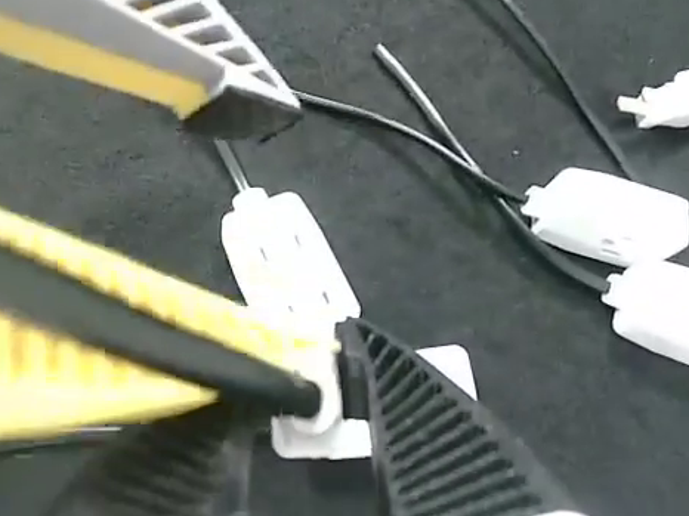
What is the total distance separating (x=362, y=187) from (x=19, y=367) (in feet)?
0.599

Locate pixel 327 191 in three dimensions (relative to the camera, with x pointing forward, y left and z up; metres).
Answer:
(0.246, 0.006, 0.025)

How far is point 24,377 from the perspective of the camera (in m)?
0.074

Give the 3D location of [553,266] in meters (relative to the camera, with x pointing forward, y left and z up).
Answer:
(0.252, -0.080, -0.003)

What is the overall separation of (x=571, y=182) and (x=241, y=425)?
0.190 metres

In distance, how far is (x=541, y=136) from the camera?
0.267 meters

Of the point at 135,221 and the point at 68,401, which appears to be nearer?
the point at 68,401

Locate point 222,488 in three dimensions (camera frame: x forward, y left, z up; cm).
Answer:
(9.1, 1.6, -3.1)

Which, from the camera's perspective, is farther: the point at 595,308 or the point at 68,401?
the point at 595,308

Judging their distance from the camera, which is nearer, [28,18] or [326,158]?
[28,18]

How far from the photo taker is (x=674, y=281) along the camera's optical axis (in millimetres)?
242

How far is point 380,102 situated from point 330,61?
0.026 metres

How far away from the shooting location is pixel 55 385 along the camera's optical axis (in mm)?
76

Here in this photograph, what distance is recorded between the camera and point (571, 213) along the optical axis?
0.250 m

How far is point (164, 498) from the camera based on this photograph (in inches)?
3.48

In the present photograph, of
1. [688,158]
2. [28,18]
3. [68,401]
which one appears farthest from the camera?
[688,158]

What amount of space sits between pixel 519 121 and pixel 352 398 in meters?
0.180

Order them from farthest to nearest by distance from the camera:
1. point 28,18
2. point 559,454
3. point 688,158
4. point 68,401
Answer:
point 688,158
point 559,454
point 28,18
point 68,401

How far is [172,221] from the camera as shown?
0.783 ft

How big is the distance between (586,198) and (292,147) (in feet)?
0.370

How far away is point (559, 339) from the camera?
0.242m

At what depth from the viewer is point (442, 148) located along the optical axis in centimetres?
25.4

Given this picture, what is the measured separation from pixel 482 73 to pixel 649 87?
0.076 metres
